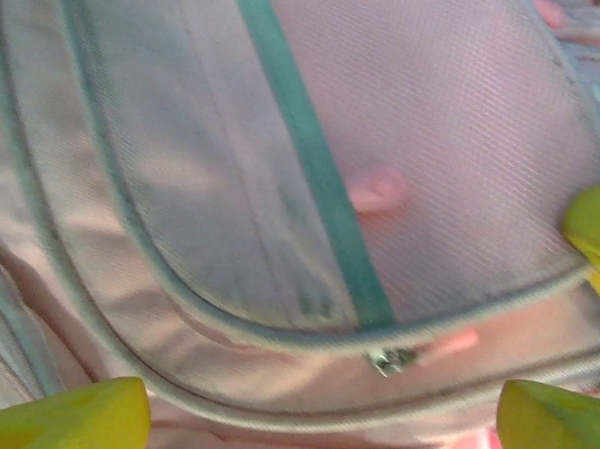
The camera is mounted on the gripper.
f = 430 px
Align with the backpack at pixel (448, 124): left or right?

I'm going with right.

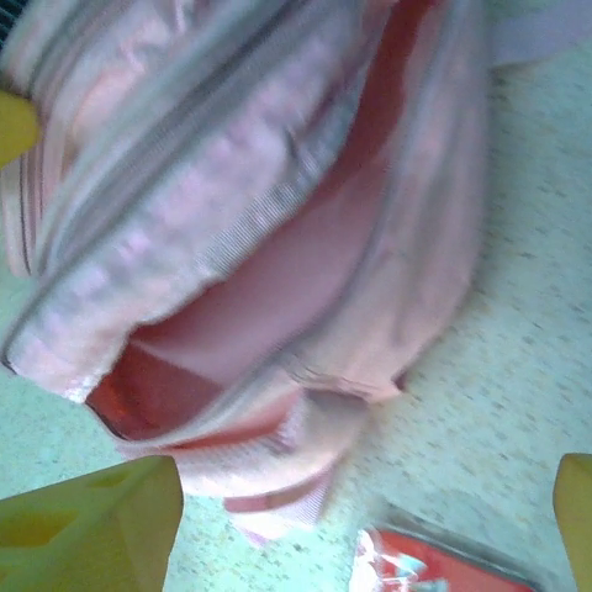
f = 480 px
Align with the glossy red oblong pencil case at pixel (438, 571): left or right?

I'm going with right.

